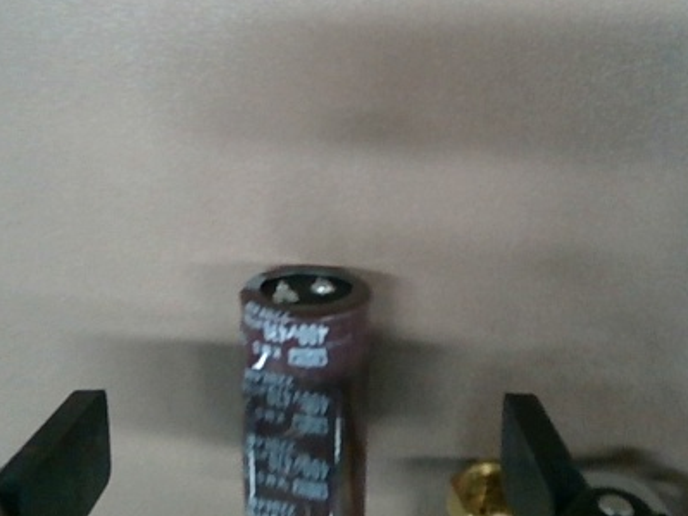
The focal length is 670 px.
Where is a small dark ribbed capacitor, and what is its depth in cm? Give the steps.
Pixel: (304, 314)
Edge pixels: (245, 412), (364, 412)
Size in pixels = 364 − 245 = 119 px
True size ≈ 2.7 cm
Distance = focal length × true size ÷ size in pixels = 670 × 2.7 ÷ 119 = 15.2 cm
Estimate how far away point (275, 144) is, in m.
0.162
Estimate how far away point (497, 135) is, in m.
0.157
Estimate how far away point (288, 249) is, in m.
0.167
